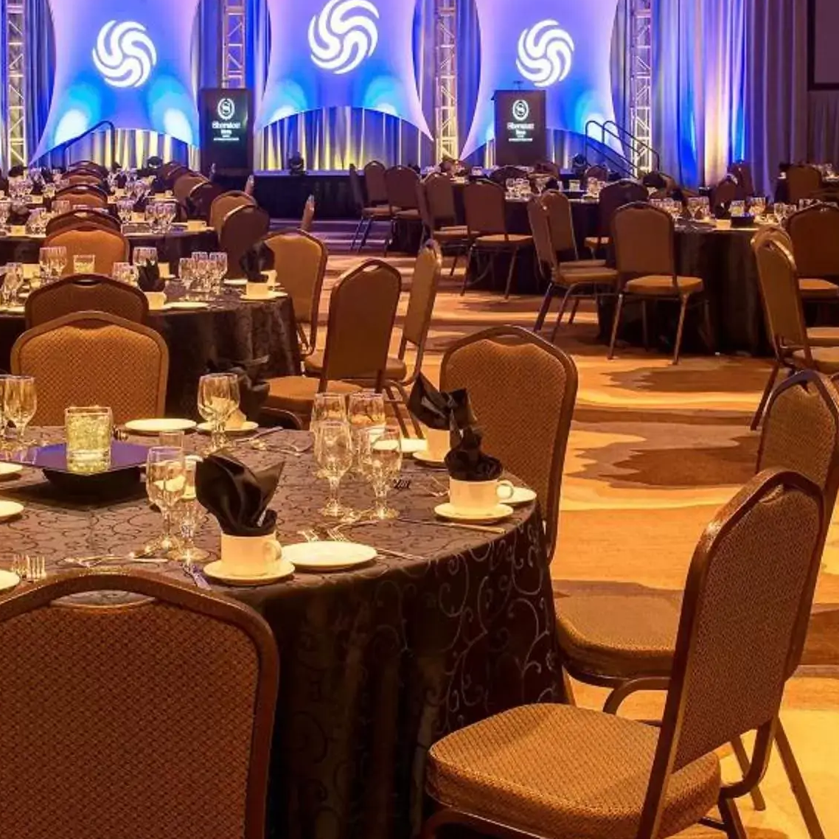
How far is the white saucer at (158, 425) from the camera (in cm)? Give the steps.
Endpoints: (121, 430), (196, 424)
Physical span ≈ 17.4 cm
Span in pixels = √((196 - 121)² + (430 - 424)²) = 75 px
Focal length ≈ 1880 px
Depth = focal length × physical span / span in pixels = 1880 × 17.4 / 75 = 436.2 cm
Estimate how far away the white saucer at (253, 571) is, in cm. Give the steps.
Endpoints: (207, 578), (290, 562)
Physical span ≈ 13.5 cm
Span in pixels = √((290 - 207)² + (578 - 562)²) = 85 px
Depth = focal length × physical span / span in pixels = 1880 × 13.5 / 85 = 298.6 cm
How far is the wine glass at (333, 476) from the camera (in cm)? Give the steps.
Endpoints: (329, 417), (341, 524)
Physical span ≈ 20.0 cm
Span in pixels = √((341 - 329)² + (524 - 417)²) = 108 px
Depth = focal length × physical span / span in pixels = 1880 × 20.0 / 108 = 348.1 cm
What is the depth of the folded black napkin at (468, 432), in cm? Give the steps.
Endpoints: (447, 391), (488, 480)
Physical span ≈ 18.1 cm
Span in pixels = √((488 - 447)² + (480 - 391)²) = 98 px
Depth = focal length × physical span / span in pixels = 1880 × 18.1 / 98 = 347.2 cm
